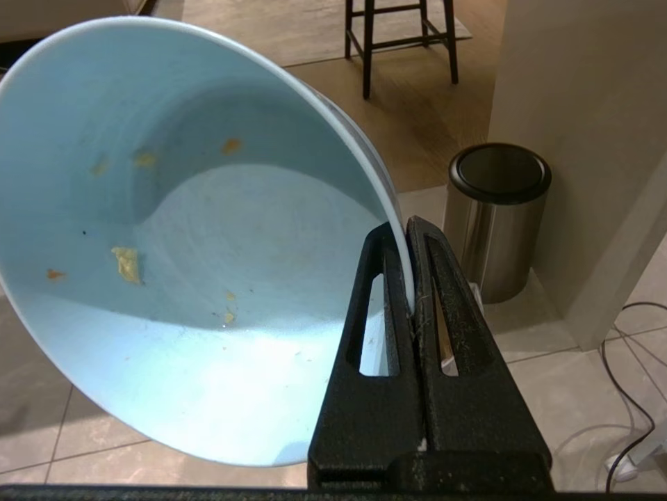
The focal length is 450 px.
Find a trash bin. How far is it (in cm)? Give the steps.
Pixel: (500, 175)
Edges: (474, 282), (507, 144)
Span in the image = √((507 - 474)² + (282 - 144)²) = 142 px
True span ≈ 31.5 cm
Depth = focal length × true span / span in the image = 450 × 31.5 / 142 = 99.8 cm
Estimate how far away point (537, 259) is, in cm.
109.5
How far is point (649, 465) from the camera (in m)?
0.814
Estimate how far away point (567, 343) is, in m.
0.990
